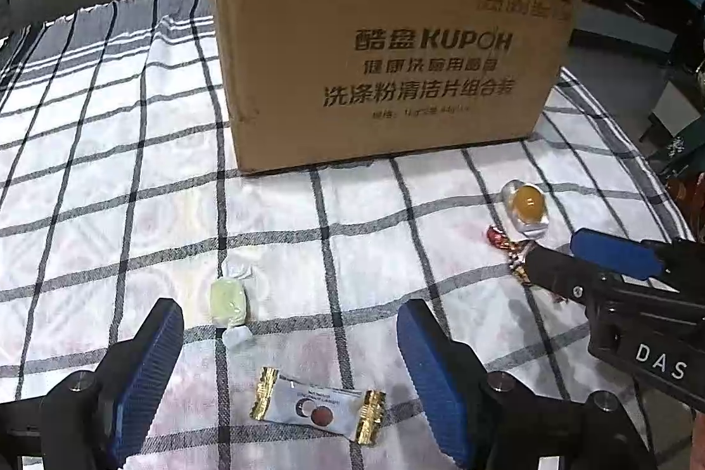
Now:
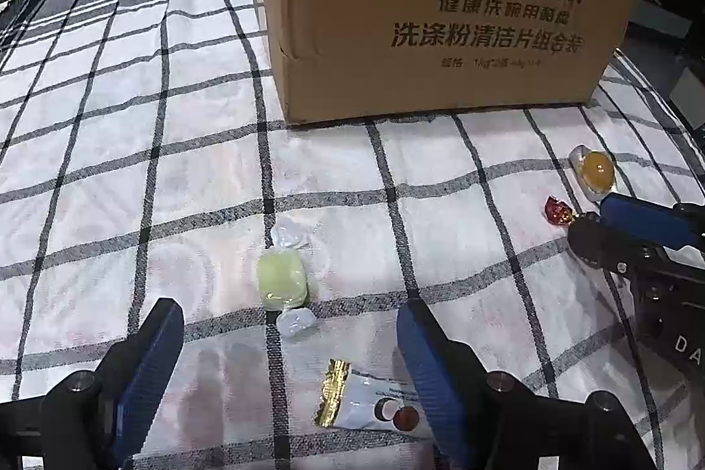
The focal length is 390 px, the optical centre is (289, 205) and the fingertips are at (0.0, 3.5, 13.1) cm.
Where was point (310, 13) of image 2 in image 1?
[250, 85]
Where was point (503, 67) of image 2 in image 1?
[433, 114]
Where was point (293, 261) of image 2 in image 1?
[237, 289]
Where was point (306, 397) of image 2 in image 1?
[244, 396]
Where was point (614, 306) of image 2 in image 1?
[536, 327]
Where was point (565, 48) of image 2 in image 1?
[496, 91]
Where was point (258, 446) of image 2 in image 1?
[206, 434]
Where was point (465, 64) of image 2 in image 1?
[395, 115]
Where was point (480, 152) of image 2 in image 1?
[411, 192]
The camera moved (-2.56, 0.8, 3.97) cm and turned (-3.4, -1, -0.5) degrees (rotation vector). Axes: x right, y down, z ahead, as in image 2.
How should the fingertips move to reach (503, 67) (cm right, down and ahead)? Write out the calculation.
In image 1: (433, 114)
Lens distortion: too large to triangulate
Depth by eye ≈ 19.0 cm
Right of the camera ≈ 12.3 cm
Down from the camera ≈ -8.0 cm
Offset = (right, down, depth) - fingertips = (12.3, -8.0, 19.0) - (0.0, 3.5, 13.1) = (12.3, -11.5, 5.9) cm
Is that point where the fingertips would close? no
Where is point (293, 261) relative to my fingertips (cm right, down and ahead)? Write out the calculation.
In image 1: (237, 289)
Lens distortion: small
With the camera's turn undone = (237, 289) rotated by (3.4, 1, 0.5) degrees = (244, 264)
Disparity in x = 244 - 293 = -49 px
Pixels from centre = 244 - 289 = -45 px
Depth = (focal length × move right - pixels from centre × move ahead) / disparity = (390 × (-2.56) - (-45) × 3.97) / (-49) = (-998.4 - (-178.65)) / (-49) = -819.75 / (-49) = 16.7 cm
Right of the camera = (x - centre x) × depth / focal length = (293 - 289) × 16.7 / 390 = 0.2 cm
Down from the camera = (y - centre y) × depth / focal length = (261 - 205) × 16.7 / 390 = 2.4 cm
Offset = (right, down, depth) - fingertips = (0.2, 2.4, 16.7) - (0.0, 3.5, 13.1) = (0.2, -1.1, 3.6) cm
Is that point where the fingertips would close? no
